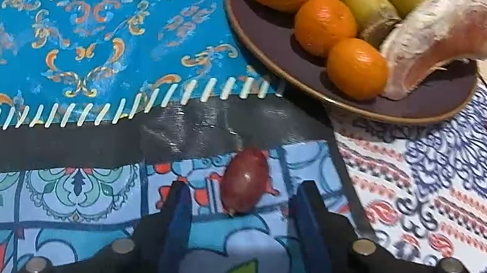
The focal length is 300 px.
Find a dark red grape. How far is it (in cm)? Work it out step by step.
Pixel: (245, 176)
Endpoints: (244, 149), (244, 212)
Size in pixels = 212 − 149 = 63 px
True size ≈ 2.7 cm
Depth = focal length × true size / size in pixels = 300 × 2.7 / 63 = 12.9 cm
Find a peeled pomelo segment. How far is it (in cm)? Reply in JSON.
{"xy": [451, 26], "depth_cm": 13.8}
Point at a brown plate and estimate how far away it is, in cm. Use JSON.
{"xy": [264, 31], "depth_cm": 18.3}
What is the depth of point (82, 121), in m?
0.145
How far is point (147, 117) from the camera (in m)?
0.150
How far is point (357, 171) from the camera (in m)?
0.147
